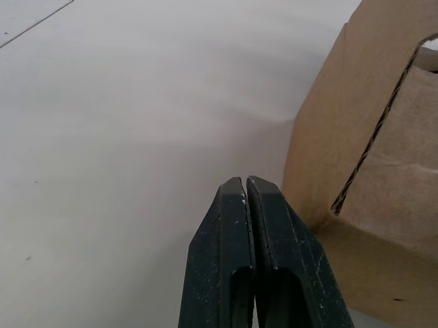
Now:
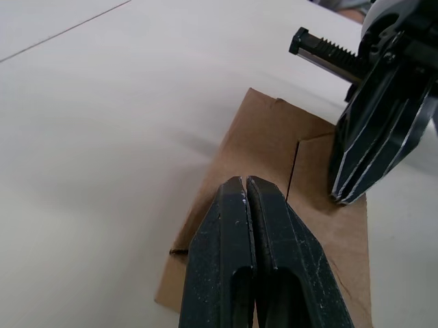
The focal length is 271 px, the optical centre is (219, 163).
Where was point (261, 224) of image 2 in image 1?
on the gripper
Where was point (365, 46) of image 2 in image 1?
out of view
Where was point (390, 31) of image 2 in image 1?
out of view
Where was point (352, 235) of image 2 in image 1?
out of view
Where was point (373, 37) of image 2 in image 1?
out of view
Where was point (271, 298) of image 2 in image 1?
on the gripper
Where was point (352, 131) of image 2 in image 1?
moved
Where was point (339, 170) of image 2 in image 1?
out of view
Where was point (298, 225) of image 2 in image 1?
on the gripper
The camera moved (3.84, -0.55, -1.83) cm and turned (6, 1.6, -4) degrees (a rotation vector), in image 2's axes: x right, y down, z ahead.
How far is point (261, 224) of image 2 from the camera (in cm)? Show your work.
Match in image 1: it moves with the camera, so can't triangulate
Depth ≈ 6.7 cm
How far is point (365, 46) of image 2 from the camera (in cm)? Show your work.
Match in image 1: out of view, so can't triangulate
Depth ≈ 14.9 cm
